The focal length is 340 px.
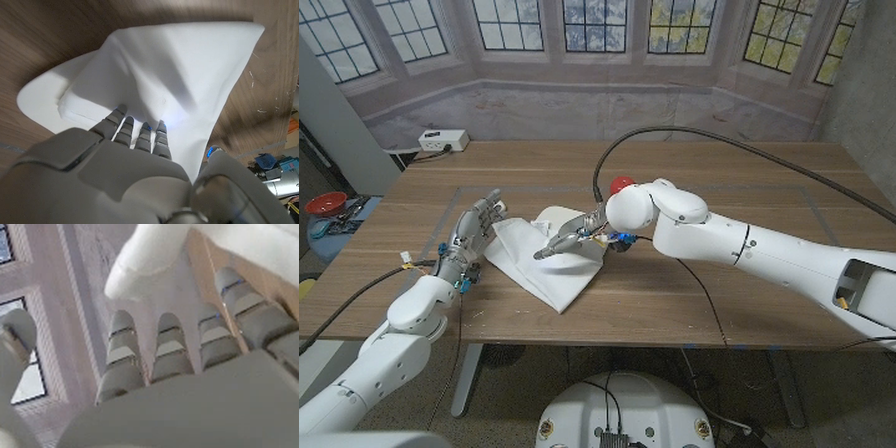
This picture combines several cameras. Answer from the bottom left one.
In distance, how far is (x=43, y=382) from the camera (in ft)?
1.928

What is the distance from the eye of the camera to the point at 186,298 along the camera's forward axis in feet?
1.952

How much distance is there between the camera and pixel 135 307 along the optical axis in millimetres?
589

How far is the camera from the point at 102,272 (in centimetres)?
58.1

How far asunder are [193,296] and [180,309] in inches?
1.22

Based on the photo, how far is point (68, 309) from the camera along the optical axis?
581 mm

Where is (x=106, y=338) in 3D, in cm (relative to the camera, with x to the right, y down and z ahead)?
(-7.6, 0.2, 58.8)

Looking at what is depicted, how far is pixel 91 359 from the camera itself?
1.932 feet

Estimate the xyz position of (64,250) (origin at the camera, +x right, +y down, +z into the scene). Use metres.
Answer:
(-0.148, -0.138, 0.574)

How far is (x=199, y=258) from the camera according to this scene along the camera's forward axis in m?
0.493

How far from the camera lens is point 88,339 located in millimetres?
586

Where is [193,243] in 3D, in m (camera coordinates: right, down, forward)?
(0.066, -0.131, 0.513)

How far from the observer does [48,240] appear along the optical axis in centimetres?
57.1
